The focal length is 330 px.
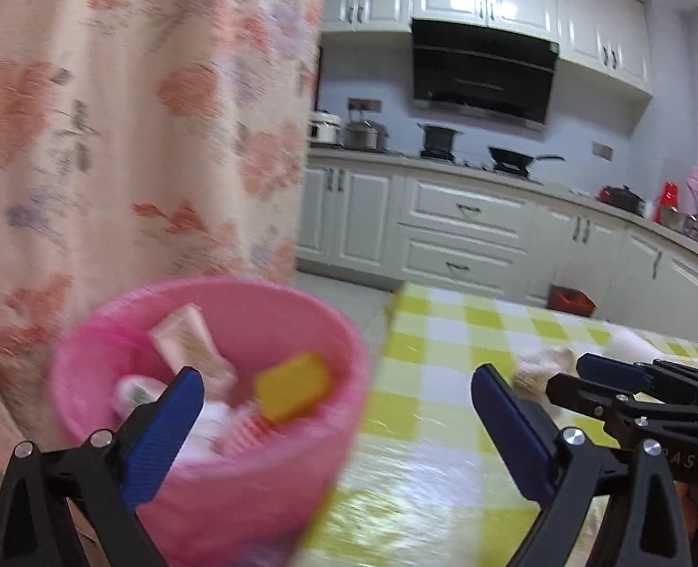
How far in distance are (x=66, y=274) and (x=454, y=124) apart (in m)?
2.263

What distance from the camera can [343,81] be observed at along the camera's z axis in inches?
82.64

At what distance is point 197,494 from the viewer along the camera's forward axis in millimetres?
118

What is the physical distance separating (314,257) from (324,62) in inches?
59.98

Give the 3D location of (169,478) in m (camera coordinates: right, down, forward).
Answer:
(-0.082, 0.091, 0.114)

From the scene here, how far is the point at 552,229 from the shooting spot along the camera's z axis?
149.5 cm

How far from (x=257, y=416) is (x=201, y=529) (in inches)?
5.10

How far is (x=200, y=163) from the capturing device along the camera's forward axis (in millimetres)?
342

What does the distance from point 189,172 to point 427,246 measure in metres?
1.569

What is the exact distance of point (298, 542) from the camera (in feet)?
0.524

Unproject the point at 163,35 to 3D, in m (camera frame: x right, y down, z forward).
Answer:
(-0.210, -0.285, 0.247)

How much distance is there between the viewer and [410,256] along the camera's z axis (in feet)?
6.002

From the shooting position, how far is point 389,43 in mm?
1746

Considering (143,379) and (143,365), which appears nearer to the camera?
(143,379)

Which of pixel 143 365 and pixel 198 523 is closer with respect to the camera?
pixel 198 523

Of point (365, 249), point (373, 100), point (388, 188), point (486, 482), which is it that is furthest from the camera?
point (373, 100)

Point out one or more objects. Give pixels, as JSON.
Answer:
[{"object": "pink bin", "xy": [212, 407]}]

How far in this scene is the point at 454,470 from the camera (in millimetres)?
218
